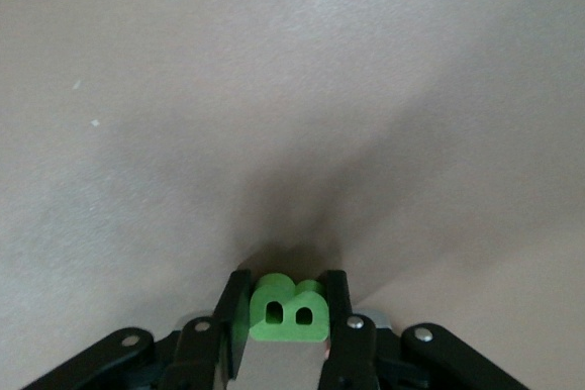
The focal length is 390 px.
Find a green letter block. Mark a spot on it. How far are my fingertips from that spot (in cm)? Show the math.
Where the fingertips would meet: pixel (287, 291), depth ≈ 16.4 cm
Green letter block: pixel (289, 311), depth ≈ 14.1 cm
Ahead = object depth − fingertip depth = 14.1 − 16.4 = -2.3 cm
Right of the fingertips ≈ 0.2 cm
Down from the fingertips ≈ -0.1 cm
Distance = √(ahead² + right² + down²) = √((-2.3)² + 0.2² + (-0.1)²) = 2.3 cm
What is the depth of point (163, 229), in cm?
15.3
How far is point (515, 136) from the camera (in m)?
0.150
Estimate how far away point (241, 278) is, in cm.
14.9
